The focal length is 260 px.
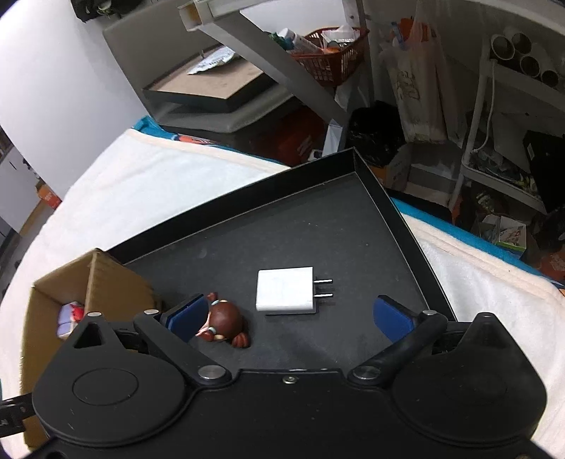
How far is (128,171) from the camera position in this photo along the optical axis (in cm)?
42.5

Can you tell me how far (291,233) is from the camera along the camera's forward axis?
0.798ft

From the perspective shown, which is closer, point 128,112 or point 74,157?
point 74,157

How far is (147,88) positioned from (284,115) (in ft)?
1.295

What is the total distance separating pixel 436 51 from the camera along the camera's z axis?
317 millimetres

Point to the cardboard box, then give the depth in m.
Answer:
(95,278), 0.153 m

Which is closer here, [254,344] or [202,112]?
[254,344]

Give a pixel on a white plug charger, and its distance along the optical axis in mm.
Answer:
(286, 290), 195 mm

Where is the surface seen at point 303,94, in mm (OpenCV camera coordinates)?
(23, -251, 431)

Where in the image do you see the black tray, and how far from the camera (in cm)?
[317, 226], 24.0 cm

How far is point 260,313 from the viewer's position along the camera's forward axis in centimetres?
20.9

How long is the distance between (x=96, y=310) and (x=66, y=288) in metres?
0.106

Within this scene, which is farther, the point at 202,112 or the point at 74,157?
the point at 74,157

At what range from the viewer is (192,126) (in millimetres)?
497

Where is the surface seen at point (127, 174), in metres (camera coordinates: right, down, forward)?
(-0.307, -0.110, 0.420)

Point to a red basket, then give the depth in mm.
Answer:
(330,58), 378 mm

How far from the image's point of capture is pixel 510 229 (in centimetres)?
38.0

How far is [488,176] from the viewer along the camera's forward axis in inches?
16.38

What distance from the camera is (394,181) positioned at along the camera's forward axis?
0.649 metres

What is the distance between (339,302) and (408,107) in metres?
0.424

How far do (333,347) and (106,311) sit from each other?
17.0 cm
